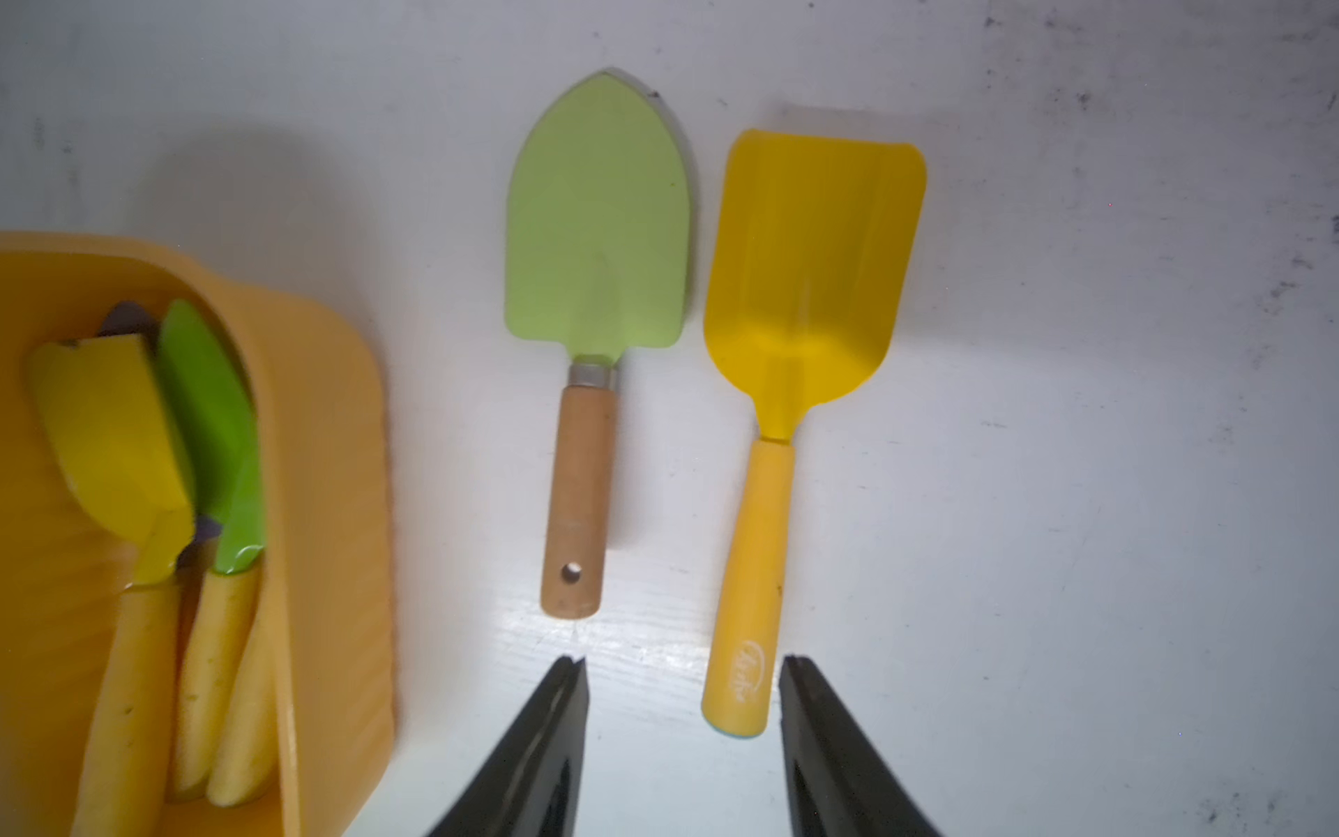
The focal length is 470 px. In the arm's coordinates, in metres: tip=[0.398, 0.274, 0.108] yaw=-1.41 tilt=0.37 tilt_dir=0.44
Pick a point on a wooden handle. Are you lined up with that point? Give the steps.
Wooden handle: at (579, 475)
Where the gripper would land: (697, 518)
Gap right in the image ≈ -0.042 m
Gap up in the image ≈ 0.023 m
Image right, in the arm's axes = (cos(yaw), sin(yaw)) = (cos(-1.41), sin(-1.41)) = (0.160, -0.987)
Image up, in the arm's axes = (-sin(yaw), cos(yaw)) = (0.987, 0.160)
Move = gap right × image right + gap up × image up = -0.042 × (0.160, -0.987) + 0.023 × (0.987, 0.160) = (0.016, 0.045) m
Target = tip + move = (0.398, 0.274) + (0.016, 0.045) = (0.414, 0.319) m
Distance to move = √(0.016² + 0.045²) = 0.048 m
Lined up (within 0.02 m)? 0.048 ≥ 0.02, so no
